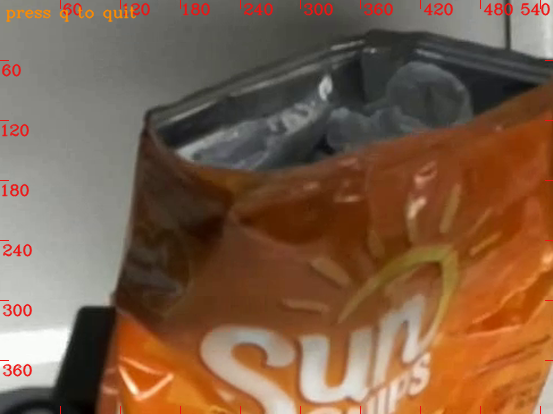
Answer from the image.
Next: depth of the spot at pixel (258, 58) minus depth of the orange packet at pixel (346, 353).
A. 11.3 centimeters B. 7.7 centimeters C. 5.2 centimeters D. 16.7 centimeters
B.
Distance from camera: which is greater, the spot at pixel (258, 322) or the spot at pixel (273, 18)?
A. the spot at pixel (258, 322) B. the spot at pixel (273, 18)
B.
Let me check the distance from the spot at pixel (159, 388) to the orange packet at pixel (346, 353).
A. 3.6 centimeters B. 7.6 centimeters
A.
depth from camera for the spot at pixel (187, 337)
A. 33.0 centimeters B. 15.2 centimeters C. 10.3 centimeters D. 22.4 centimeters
B.
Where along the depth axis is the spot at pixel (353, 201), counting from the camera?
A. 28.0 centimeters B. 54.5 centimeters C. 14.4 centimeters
C.
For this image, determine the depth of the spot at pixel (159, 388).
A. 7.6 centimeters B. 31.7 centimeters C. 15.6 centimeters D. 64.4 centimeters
C.
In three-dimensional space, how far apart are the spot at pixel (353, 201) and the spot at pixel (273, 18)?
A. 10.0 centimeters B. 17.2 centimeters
A.
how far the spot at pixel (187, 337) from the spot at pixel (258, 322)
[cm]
1.4 centimeters
